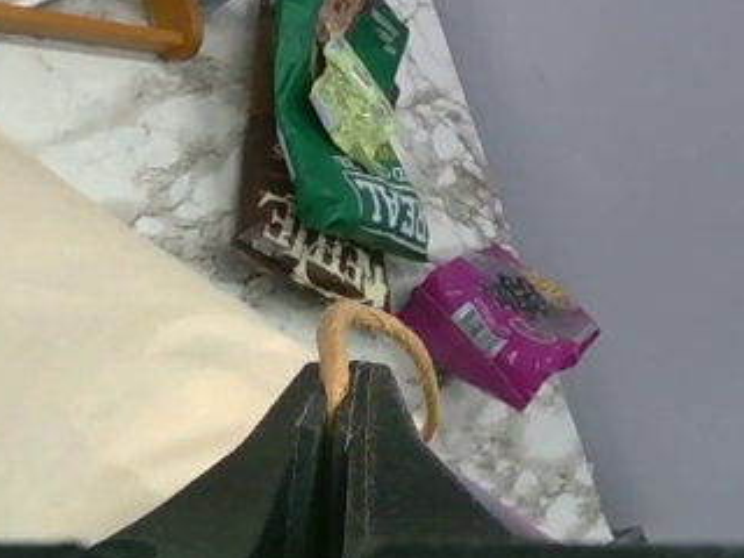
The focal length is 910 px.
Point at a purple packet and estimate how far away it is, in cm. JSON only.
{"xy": [494, 319], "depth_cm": 72.4}
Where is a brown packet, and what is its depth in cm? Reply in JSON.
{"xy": [326, 266], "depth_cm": 66.8}
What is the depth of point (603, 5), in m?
0.944
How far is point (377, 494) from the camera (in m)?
0.089
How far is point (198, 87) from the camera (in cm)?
67.5
